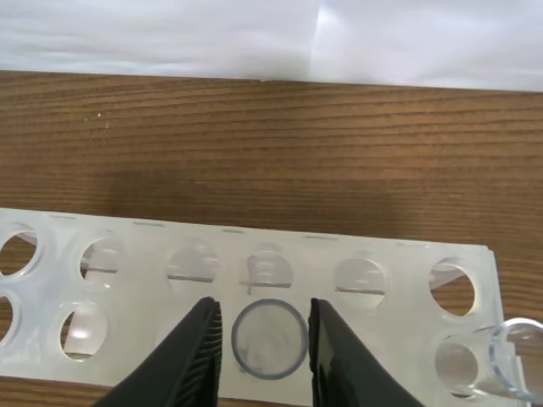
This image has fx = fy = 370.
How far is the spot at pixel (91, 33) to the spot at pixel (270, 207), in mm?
My estimate is 168 millimetres.
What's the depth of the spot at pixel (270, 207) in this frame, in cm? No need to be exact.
I'd say 23 centimetres.
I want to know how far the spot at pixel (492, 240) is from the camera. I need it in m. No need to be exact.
I'd say 0.23 metres.
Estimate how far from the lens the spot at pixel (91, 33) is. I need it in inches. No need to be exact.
The spot at pixel (91, 33) sits about 10 inches away.
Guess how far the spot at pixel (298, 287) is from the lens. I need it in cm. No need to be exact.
Estimated at 12 centimetres.
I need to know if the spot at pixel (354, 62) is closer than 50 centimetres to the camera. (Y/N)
Y
